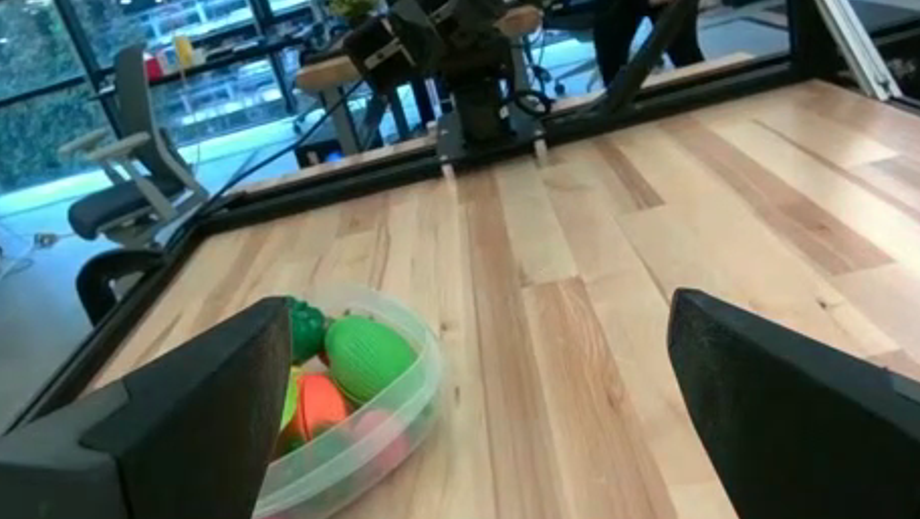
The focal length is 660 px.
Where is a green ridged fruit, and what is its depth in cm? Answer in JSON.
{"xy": [372, 354], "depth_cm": 36.9}
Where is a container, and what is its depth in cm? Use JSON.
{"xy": [321, 475], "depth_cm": 29.8}
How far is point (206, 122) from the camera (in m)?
4.905
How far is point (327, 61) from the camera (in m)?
2.155
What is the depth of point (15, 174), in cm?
502.3
